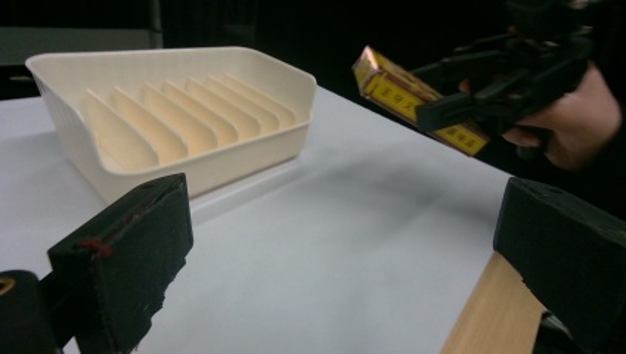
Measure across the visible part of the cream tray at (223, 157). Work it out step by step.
Real size ≈ 23.0 cm
Opposite edges: (57, 133), (309, 124)
Apparent size = √((309 − 57)² + (133 − 124)²) = 252 px
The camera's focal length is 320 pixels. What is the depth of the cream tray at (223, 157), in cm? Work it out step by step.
Distance = focal length × real size ÷ apparent size = 320 × 23.0 ÷ 252 = 29.2 cm
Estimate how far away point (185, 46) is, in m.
2.196
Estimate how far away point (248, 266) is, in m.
0.243
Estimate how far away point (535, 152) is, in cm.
31.1
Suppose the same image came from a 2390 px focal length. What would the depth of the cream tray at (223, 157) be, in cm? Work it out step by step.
Distance = focal length × real size ÷ apparent size = 2390 × 23.0 ÷ 252 = 218.1 cm
